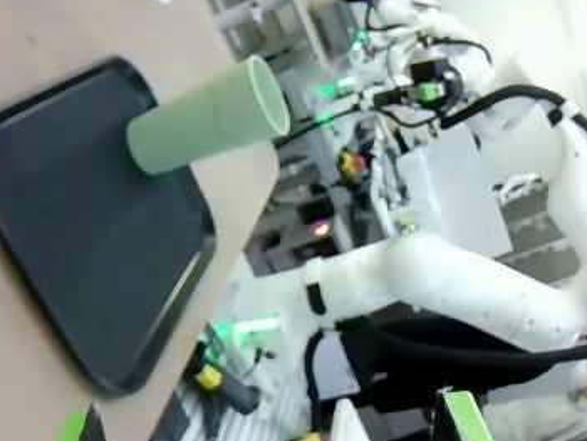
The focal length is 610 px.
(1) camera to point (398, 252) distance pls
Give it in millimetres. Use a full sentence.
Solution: The distance between the lens and point (398, 252) is 965 mm.
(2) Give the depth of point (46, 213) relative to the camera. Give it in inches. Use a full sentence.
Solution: In this image, the depth of point (46, 213) is roughly 18.7 in.
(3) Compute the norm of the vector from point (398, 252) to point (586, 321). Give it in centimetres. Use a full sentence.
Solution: The distance from point (398, 252) to point (586, 321) is 33.1 cm.
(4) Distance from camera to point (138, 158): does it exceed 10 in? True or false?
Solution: True
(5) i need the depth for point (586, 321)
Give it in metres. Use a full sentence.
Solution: Point (586, 321) sits 0.902 m from the camera.
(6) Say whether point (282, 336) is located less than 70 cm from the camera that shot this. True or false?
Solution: False
